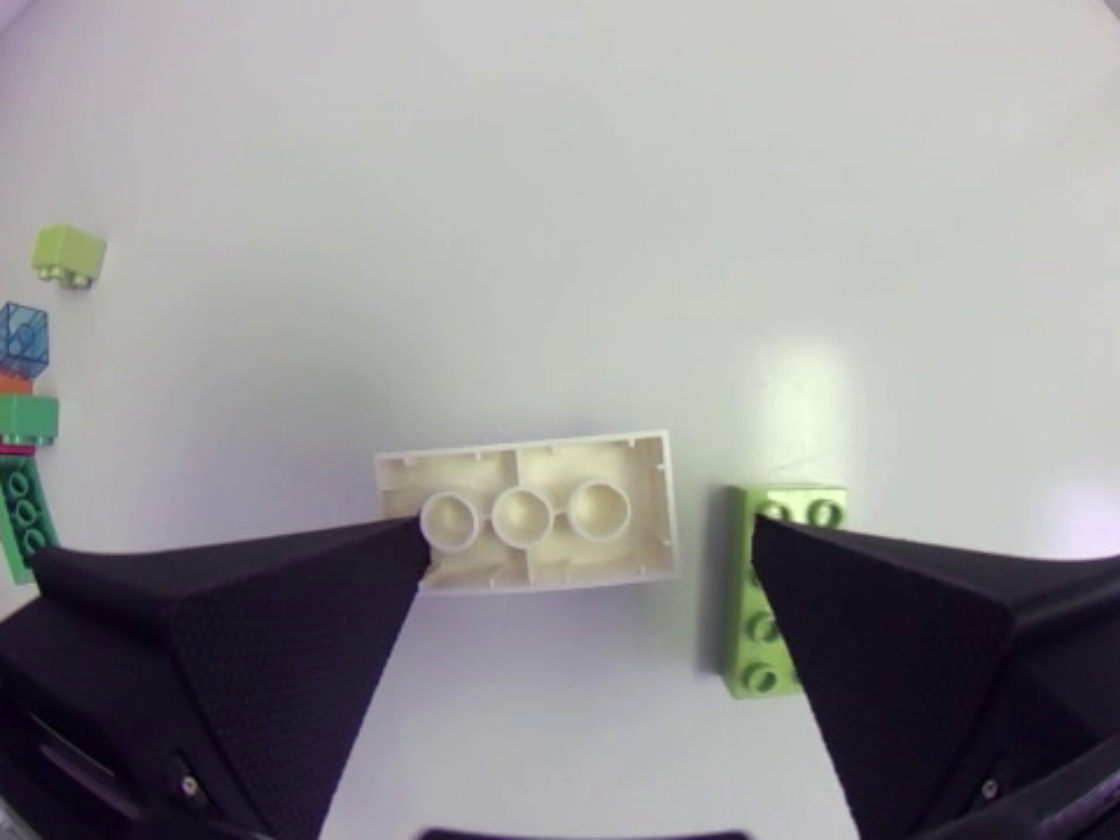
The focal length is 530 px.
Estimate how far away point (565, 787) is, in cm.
14.6
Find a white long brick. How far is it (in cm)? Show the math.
Location: (530, 514)
Edges: (521, 444), (533, 588)
Apparent span = sqrt((533 - 521)^2 + (588 - 444)^2) = 144 px
Actual span: about 3.2 cm
Distance from the camera = focal length * actual span / apparent span = 530 * 3.2 / 144 = 11.8 cm
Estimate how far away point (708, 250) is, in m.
0.163
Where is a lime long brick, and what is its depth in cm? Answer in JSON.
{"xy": [752, 649], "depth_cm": 13.2}
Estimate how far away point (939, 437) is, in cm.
15.7
